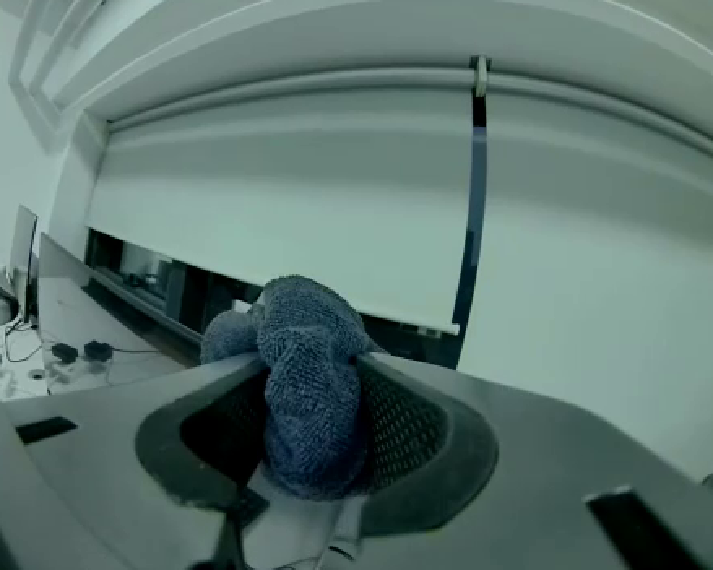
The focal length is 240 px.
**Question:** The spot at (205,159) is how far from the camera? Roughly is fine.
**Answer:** 644 millimeters.

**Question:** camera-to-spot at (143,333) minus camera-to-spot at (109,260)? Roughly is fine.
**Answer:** -201 millimeters.

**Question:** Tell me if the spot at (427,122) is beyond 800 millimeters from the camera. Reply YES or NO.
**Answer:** NO.

